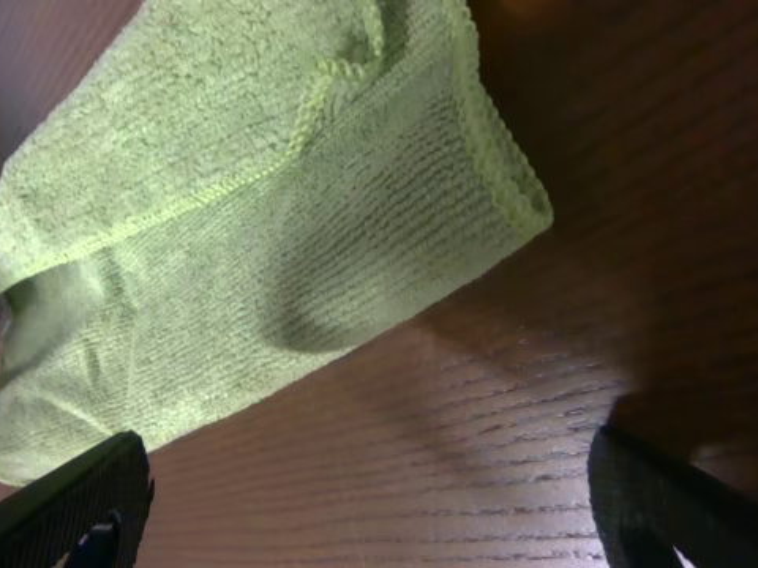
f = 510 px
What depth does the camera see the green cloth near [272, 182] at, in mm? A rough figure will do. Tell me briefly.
Depth: 132 millimetres.
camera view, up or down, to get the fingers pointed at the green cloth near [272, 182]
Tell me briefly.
Looks like up.
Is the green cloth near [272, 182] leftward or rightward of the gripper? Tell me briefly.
Easy: left.
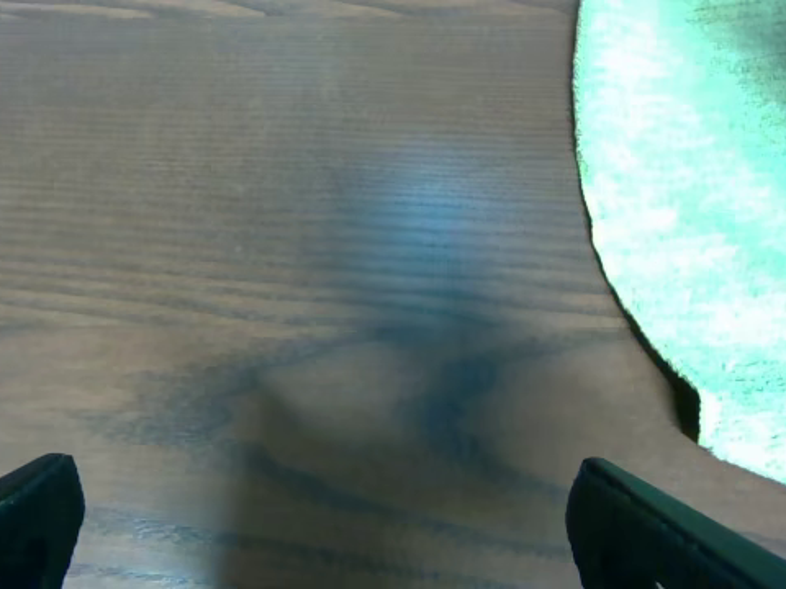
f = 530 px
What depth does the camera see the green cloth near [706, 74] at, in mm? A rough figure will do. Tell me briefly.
Depth: 258 millimetres.
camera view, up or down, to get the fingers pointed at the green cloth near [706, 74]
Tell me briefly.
Looks like up.
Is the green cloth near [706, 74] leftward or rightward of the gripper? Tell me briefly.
Easy: right.
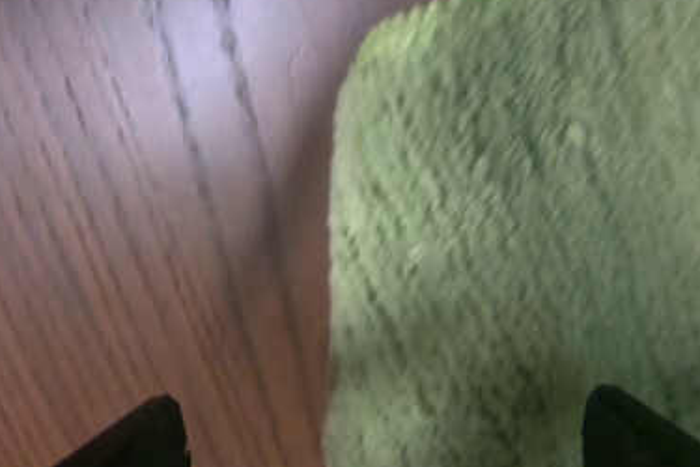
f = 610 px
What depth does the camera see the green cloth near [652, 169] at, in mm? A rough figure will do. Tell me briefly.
Depth: 94 millimetres.
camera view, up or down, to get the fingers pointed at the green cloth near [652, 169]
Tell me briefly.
Looks like up.
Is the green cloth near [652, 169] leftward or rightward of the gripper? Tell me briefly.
Easy: right.
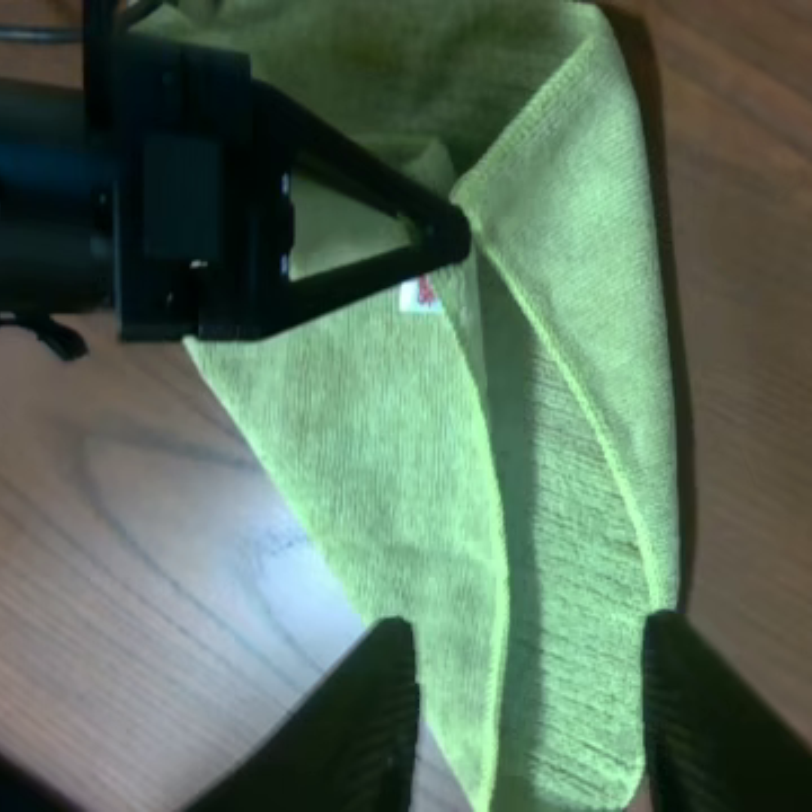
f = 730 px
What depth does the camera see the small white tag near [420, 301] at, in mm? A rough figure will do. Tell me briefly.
Depth: 265 millimetres.
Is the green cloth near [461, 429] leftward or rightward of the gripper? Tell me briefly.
Easy: left.
